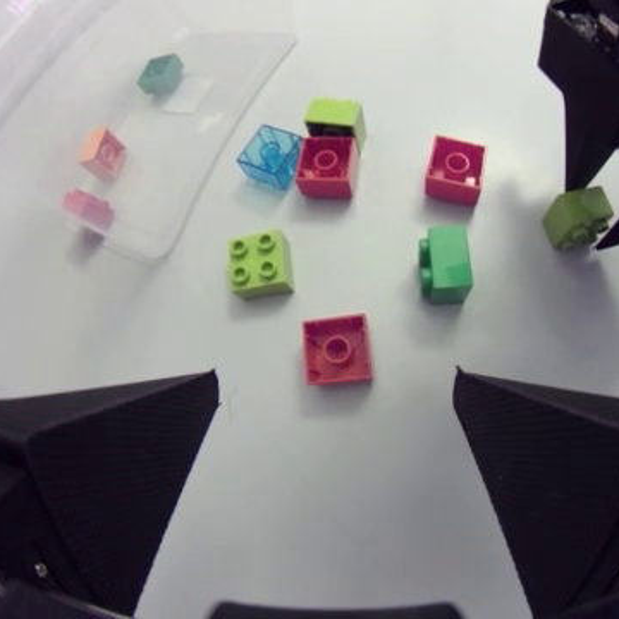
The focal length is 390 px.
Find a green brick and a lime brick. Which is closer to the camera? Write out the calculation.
Green brick: at (447, 263), depth ≈ 17.9 cm
Lime brick: at (258, 263), depth ≈ 21.0 cm
Depths: 17.9 < 21.0
Closer to the camera: green brick
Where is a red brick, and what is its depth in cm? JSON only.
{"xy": [336, 349], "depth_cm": 19.5}
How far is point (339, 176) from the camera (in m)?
0.227
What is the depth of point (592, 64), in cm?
7.7
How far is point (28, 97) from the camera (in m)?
0.406
